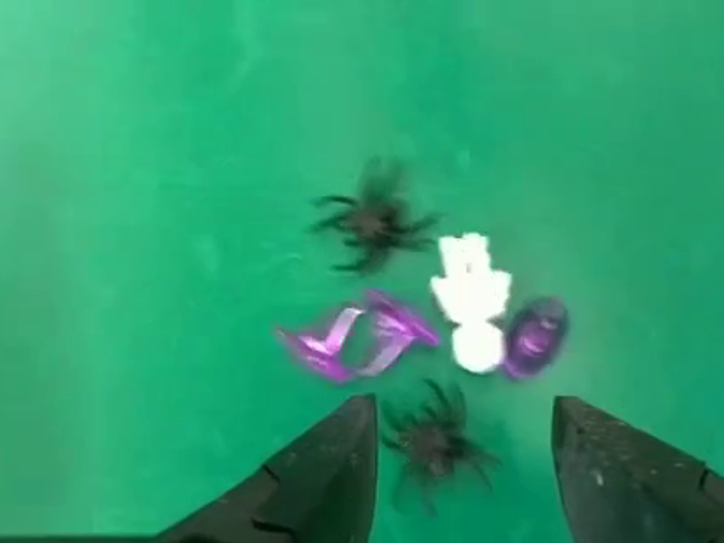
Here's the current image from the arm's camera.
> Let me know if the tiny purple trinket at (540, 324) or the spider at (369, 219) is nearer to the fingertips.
the tiny purple trinket
